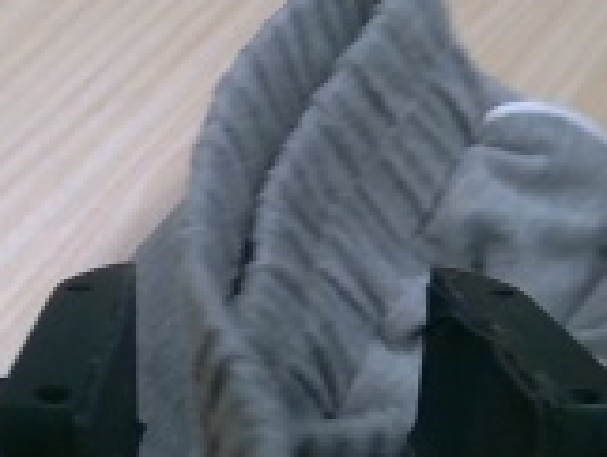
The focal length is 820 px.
Say the depth of the spot at pixel (x=529, y=88). Use centimetres. Format: JSON
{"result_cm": 27.4}
Which of these is closer to the viewer: the spot at pixel (x=514, y=387) or the spot at pixel (x=152, y=152)? Format: JSON
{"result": "spot at pixel (x=514, y=387)"}
Give the depth of the spot at pixel (x=103, y=126) relative to the camera. Use centimetres. Format: JSON
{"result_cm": 23.9}
How far into the scene is the spot at pixel (x=510, y=69), counting from the camera, in centimetres? Format: JSON
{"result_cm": 27.7}
Estimate depth: the spot at pixel (x=39, y=202). Use centimetres. Format: JSON
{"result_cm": 22.1}
Find the distance between the spot at pixel (x=20, y=326) and the camera. Use centimetres. Format: JSON
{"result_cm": 20.0}
